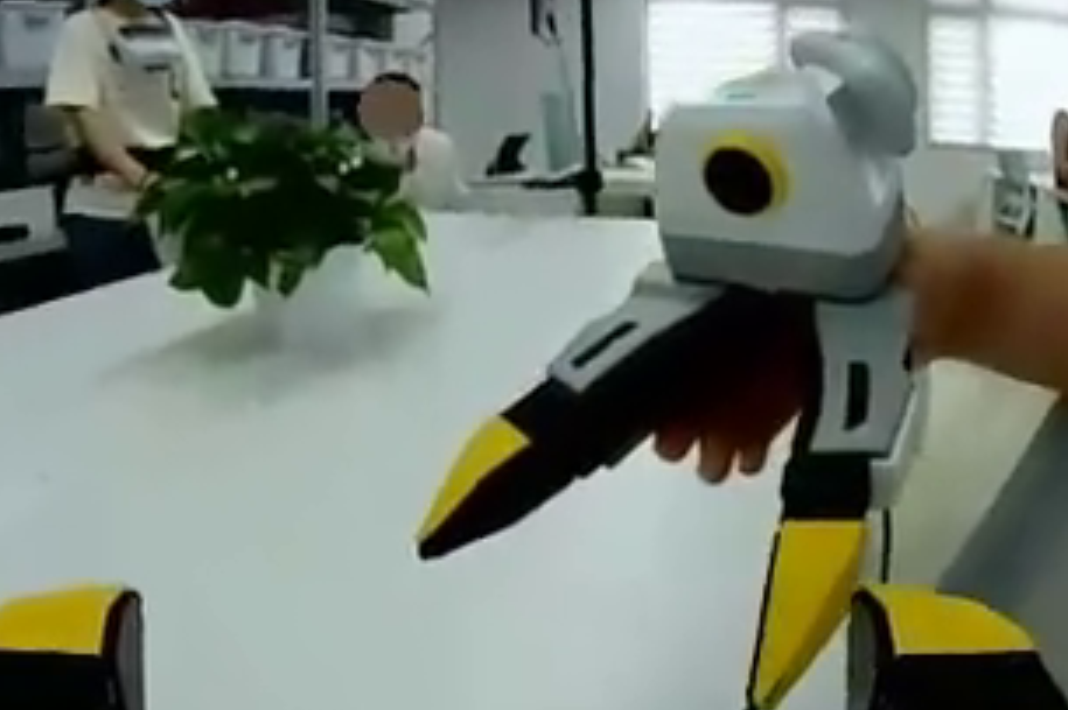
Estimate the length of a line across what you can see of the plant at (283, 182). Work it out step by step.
Physical size: about 20.9 cm
Edges: (283, 120), (283, 295)
Apparent size = 295 - 120 = 175 px
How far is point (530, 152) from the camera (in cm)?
229.5
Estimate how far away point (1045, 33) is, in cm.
474.3
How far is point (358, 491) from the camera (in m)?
0.54
